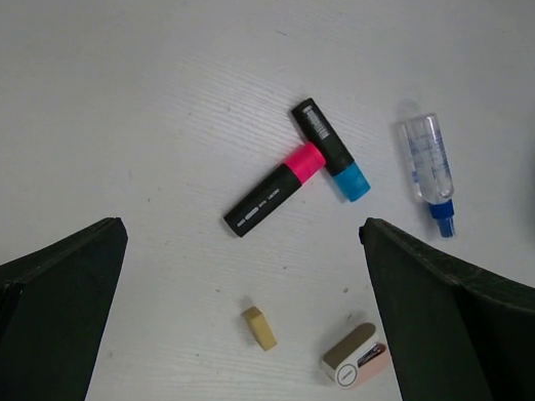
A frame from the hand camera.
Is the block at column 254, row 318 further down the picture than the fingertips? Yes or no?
yes
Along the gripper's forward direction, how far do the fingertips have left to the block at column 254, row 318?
4.4 centimeters
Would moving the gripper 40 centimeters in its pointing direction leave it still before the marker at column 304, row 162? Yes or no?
no
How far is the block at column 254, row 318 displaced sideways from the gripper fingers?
0.2 centimeters to the right
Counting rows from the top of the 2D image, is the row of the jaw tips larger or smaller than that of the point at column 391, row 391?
smaller
